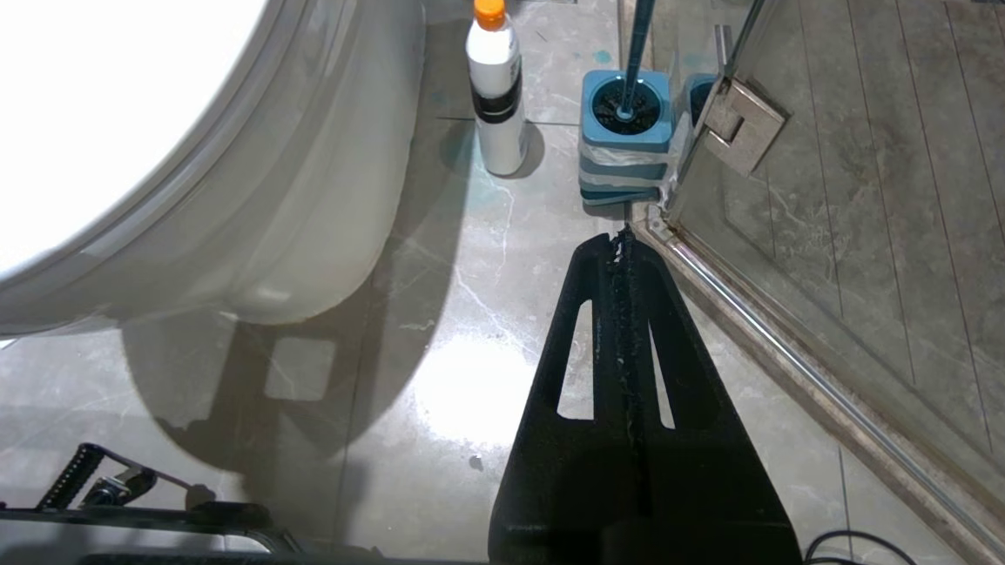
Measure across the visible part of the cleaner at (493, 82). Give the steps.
Real span ≈ 5.7 cm
Edge pixels: (471, 85), (521, 79)
Span in pixels = √((521 - 471)² + (85 - 79)²) = 50 px
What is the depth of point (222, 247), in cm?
38.6
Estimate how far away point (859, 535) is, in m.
0.640
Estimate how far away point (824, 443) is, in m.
0.670
